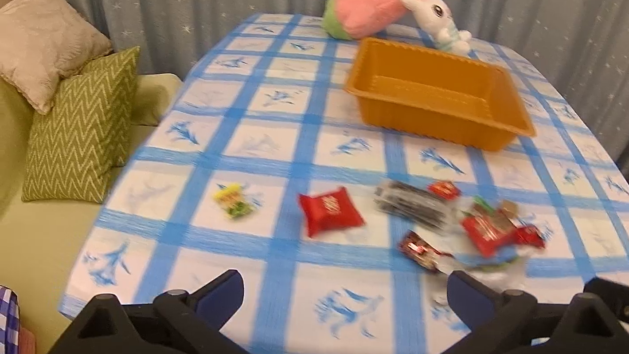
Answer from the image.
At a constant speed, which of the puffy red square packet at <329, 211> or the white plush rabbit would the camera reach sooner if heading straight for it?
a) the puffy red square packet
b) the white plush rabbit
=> a
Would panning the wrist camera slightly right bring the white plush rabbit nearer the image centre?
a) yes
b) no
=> a
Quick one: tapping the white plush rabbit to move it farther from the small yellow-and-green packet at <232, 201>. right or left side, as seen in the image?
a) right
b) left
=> b
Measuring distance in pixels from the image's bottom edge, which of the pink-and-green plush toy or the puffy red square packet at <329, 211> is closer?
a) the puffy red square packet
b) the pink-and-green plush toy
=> a
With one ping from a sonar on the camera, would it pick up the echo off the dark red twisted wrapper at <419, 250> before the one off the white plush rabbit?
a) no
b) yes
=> b
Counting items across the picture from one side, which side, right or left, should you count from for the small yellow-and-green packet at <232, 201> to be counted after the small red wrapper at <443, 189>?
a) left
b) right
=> b
